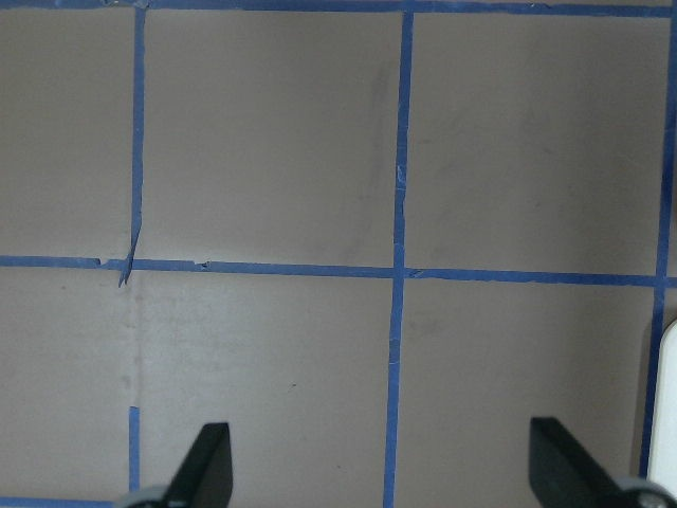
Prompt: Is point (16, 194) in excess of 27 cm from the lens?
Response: Yes

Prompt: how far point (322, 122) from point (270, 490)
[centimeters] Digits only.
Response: 34.9

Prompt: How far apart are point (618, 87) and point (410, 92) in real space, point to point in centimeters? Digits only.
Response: 18.2

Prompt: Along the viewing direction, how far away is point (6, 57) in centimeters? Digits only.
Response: 44.2

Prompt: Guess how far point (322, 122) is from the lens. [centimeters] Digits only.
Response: 44.0

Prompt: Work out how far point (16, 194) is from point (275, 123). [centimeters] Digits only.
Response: 24.9

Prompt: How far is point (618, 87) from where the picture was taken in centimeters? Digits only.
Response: 42.9

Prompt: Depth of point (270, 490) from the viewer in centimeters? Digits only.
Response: 46.9

